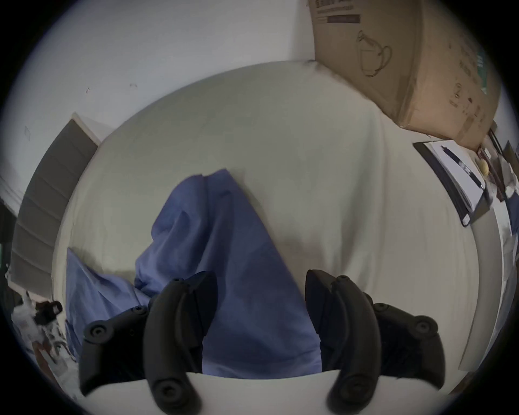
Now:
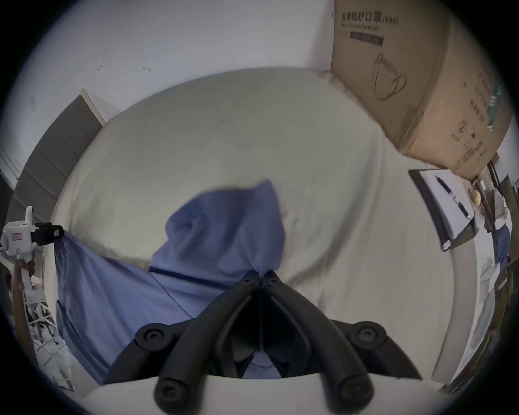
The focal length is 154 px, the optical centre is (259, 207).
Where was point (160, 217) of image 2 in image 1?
[149, 225]
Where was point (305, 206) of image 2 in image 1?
[305, 193]
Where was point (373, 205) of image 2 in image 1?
[382, 183]
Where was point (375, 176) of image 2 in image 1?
[378, 152]
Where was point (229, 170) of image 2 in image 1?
[217, 166]
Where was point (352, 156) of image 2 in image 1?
[350, 135]
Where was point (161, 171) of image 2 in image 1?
[150, 179]
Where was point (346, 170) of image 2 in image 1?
[345, 149]
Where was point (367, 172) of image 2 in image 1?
[369, 149]
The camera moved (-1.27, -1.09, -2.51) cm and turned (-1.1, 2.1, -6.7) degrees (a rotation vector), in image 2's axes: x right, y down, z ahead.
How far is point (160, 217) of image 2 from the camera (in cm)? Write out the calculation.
In image 1: (149, 225)
Lens distortion: too large to triangulate
Depth ~ 19.3 cm
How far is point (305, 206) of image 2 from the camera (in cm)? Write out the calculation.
In image 1: (305, 193)
Lens distortion: small
Without the rotation = (305, 193) rotated by (1.1, -2.1, 6.7) degrees = (300, 195)
Disparity in y = 195 - 206 = -11 px
Pixels from centre = 195 - 207 = -12 px
Depth = (focal length * move down - pixels from centre * move ahead) / disparity = (154 * (-1.09) - (-12) * (-2.51)) / (-11) = (-167.86 - 30.12) / (-11) = -197.98 / (-11) = 18.0 cm
